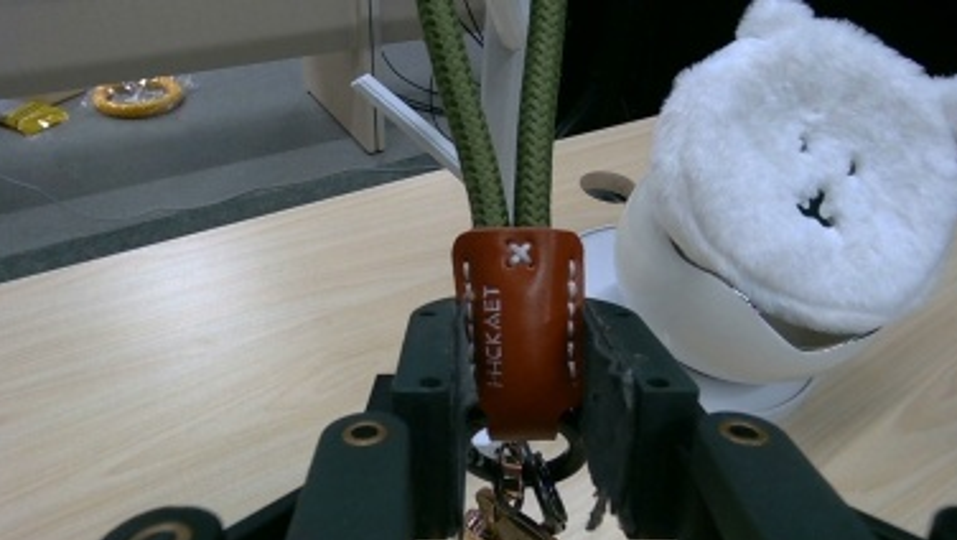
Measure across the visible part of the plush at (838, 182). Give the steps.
Real span ≈ 14.1 cm
Opposite edges: (664, 101), (950, 235)
Span in pixels = sqrt((950 - 664)^2 + (235 - 101)^2) = 316 px
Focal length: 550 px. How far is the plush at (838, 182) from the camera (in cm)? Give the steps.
Distance from the camera = focal length * real span / span in pixels = 550 * 14.1 / 316 = 24.5 cm
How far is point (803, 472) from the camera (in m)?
0.059
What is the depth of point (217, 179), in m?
1.563
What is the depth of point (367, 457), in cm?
6.3
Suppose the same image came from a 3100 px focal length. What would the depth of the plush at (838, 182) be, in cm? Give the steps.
Distance from the camera = focal length * real span / span in pixels = 3100 * 14.1 / 316 = 138.3 cm
